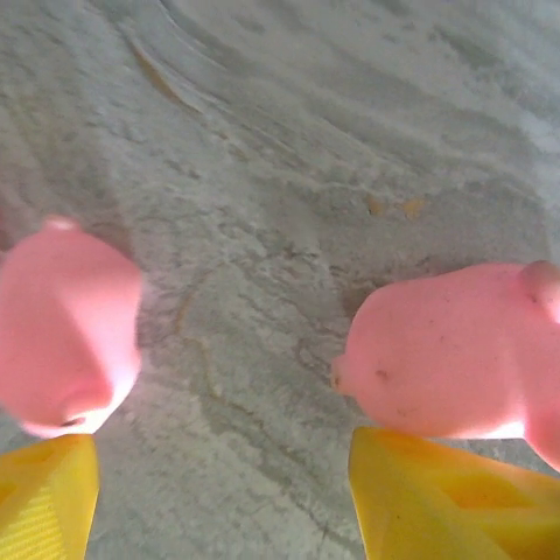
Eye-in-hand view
I want to touch the pink toy at (475, 350). How should I move, in my own frame?

0.044 m to the right, 0.027 m up and 0.003 m back

What is the full left/right, up/down, forward/back move of the jaws toward the pink pig at (60, 364)?

0.032 m to the left, 0.020 m up and 0.003 m forward

